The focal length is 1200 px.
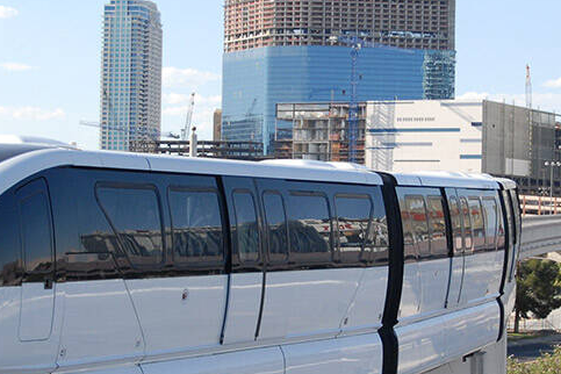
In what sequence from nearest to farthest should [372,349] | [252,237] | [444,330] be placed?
[252,237]
[372,349]
[444,330]

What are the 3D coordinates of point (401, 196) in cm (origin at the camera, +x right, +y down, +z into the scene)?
(177, 15, 1756)

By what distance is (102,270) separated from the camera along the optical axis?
36.1 feet

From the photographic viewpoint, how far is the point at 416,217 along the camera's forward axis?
1789 cm

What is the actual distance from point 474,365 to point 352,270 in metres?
6.85

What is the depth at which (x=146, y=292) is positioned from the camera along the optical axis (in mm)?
11495

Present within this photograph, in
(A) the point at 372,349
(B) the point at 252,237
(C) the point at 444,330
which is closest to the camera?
(B) the point at 252,237

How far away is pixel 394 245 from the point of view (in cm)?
1696

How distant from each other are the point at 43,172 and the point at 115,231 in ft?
3.19

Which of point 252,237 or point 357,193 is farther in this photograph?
point 357,193

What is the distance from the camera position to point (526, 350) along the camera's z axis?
74.8 meters

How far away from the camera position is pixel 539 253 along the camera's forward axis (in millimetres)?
41049

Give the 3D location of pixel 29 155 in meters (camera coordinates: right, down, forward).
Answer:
(-2.19, -0.27, 10.70)

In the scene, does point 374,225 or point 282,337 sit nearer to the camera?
point 282,337

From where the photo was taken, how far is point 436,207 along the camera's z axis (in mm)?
18713

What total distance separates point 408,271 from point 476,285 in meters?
3.80

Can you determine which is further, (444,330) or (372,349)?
(444,330)

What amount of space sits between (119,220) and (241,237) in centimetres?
204

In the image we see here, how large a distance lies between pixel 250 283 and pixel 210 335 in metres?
0.95

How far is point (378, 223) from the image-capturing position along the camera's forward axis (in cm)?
1655

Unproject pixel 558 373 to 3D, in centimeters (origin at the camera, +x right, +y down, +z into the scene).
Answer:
(1081, 726, 4603)

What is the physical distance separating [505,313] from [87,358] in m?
14.0

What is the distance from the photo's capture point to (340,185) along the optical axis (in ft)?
52.2
